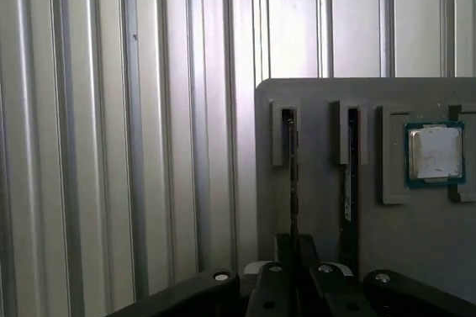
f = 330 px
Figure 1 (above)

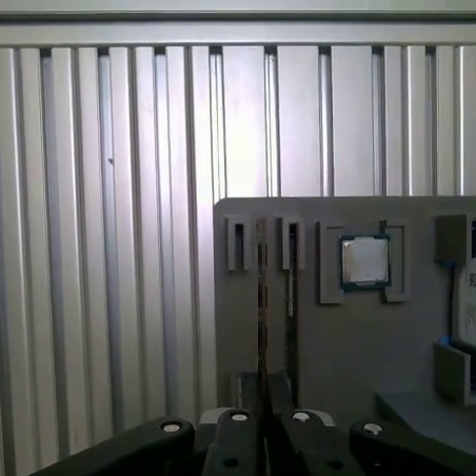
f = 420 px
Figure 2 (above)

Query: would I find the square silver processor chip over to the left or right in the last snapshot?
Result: right
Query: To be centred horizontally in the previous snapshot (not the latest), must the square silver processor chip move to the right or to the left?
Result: left
